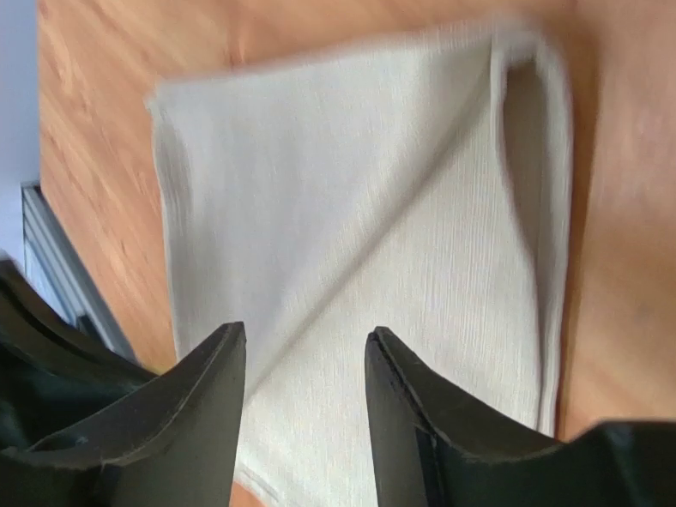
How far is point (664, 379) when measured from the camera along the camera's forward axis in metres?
0.15

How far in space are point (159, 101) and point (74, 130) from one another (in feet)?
0.60

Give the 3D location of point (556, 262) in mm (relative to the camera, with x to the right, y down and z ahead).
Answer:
(66, 3, 171)

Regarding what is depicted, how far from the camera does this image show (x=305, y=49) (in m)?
0.24

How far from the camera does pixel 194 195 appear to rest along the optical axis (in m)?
0.34

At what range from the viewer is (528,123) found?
170 mm

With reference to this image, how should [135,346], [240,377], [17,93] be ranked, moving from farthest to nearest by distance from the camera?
[17,93] → [135,346] → [240,377]

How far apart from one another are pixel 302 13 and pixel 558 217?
13.7 cm

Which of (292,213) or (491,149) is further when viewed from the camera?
(292,213)

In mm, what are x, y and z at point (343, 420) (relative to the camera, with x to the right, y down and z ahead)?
(2, 81, 266)

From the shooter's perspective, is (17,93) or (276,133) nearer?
(276,133)

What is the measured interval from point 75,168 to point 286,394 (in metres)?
0.33

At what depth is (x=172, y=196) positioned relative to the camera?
14.03 inches

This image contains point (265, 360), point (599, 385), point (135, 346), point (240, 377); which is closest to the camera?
point (240, 377)

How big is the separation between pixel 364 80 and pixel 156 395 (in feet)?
0.52

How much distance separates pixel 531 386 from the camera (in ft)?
0.61

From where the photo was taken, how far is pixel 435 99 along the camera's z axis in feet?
0.64

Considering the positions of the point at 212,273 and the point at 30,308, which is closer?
the point at 30,308

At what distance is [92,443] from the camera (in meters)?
0.07

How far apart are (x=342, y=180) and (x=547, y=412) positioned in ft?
0.39

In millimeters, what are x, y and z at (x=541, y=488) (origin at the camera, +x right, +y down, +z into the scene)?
(16, 18, 43)

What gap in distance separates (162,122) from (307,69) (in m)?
0.15

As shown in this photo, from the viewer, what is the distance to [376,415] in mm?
117
